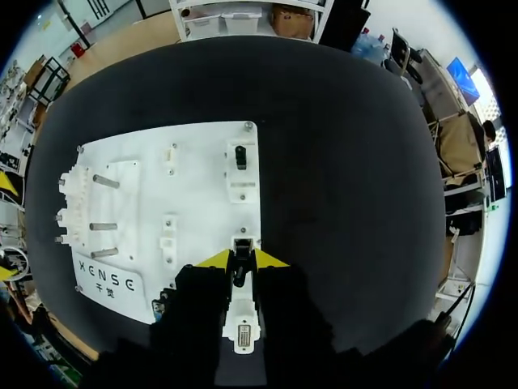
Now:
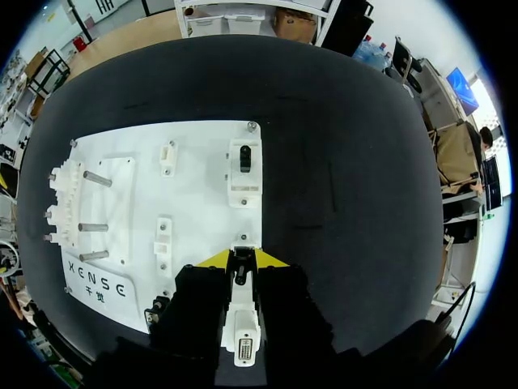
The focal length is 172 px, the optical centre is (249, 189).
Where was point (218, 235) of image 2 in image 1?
[220, 229]
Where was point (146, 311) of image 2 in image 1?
[153, 302]
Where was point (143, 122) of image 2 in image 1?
[147, 126]
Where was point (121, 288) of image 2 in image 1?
[130, 283]
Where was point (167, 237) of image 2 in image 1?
[173, 233]
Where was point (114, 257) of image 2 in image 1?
[123, 253]
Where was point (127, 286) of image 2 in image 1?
[136, 280]
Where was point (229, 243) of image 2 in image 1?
[230, 236]
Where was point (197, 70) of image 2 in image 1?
[195, 74]
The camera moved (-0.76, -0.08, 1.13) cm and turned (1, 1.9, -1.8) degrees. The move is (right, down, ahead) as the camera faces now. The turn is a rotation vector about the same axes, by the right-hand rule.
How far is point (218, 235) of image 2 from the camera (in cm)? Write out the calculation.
In image 1: (220, 229)
Lens distortion: small
With the camera's turn undone = (220, 229) rotated by (-1, -1.9, 1.8) degrees = (213, 231)
Disparity in x = 213 − 218 = -5 px, too small to triangulate
Depth ≈ 15.1 cm
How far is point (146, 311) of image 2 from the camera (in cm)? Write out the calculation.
In image 1: (153, 302)
Lens distortion: too large to triangulate
Depth ≈ 9.7 cm
